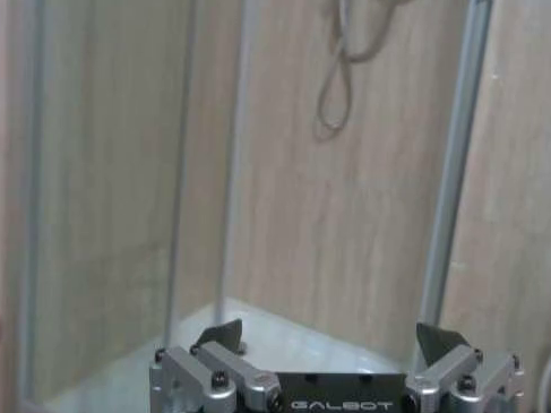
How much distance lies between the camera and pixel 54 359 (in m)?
0.89

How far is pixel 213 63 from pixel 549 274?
1128 millimetres

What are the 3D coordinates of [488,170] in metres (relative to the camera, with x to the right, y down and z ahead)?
(0.703, -0.091, 1.152)

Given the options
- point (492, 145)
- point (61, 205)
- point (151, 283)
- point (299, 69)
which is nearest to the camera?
point (151, 283)

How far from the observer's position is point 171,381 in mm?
165

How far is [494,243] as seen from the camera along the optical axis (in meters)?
1.15

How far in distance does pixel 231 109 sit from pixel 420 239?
0.81m

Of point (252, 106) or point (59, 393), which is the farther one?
point (252, 106)

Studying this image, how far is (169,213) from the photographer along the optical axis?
2.451 feet

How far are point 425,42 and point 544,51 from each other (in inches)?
14.17

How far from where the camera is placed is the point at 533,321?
1.12 m

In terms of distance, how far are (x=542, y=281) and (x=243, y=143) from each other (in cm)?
106.8

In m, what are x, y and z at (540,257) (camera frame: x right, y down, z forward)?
(0.850, 0.122, 1.102)

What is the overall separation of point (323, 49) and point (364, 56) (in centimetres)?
15.7

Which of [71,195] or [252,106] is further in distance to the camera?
[252,106]

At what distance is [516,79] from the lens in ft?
3.64

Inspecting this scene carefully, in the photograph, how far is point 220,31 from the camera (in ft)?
2.16

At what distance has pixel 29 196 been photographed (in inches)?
31.78

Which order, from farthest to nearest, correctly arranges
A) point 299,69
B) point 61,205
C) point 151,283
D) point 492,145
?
point 299,69 > point 492,145 > point 61,205 > point 151,283

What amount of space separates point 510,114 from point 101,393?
128.3cm

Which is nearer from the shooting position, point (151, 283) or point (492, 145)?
point (151, 283)

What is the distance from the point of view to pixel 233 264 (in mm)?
1517

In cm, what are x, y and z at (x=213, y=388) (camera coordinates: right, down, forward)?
(-2.3, 5.3, 14.5)
